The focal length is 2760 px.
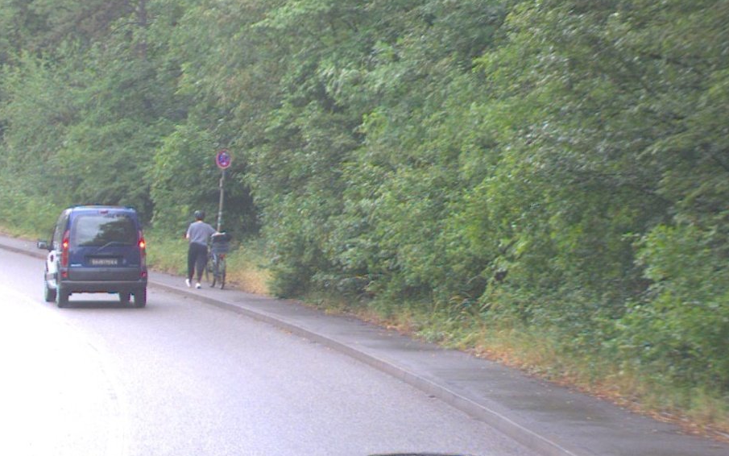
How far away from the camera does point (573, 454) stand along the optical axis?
1995cm

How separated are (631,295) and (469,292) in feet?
24.0

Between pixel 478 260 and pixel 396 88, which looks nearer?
pixel 478 260

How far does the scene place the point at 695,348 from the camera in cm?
2357

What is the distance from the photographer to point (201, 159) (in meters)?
62.9

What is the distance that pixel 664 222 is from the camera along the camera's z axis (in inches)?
1075

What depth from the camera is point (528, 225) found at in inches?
1139

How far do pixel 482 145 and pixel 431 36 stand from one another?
481 cm

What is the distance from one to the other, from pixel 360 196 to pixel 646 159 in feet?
63.0

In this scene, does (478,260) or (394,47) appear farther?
(394,47)

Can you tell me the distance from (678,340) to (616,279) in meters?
4.40

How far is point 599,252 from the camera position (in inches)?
1089

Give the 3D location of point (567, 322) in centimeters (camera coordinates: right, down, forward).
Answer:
(245, 114, 3330)

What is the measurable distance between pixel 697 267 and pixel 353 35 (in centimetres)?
2559

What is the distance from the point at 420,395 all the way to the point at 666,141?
370 cm

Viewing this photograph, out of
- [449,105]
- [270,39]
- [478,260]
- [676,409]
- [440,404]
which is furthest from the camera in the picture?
[270,39]

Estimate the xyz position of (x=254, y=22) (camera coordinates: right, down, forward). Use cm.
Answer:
(-199, -370, 5016)

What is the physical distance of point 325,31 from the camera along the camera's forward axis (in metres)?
49.9

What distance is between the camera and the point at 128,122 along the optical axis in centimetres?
7402

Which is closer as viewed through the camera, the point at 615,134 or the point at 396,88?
the point at 615,134

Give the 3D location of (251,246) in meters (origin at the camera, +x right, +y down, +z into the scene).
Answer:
(-2.30, 0.37, 56.33)

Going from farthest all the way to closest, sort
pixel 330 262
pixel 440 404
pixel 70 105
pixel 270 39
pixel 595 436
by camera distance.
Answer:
pixel 70 105
pixel 270 39
pixel 330 262
pixel 440 404
pixel 595 436

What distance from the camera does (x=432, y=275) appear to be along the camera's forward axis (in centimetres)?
4129
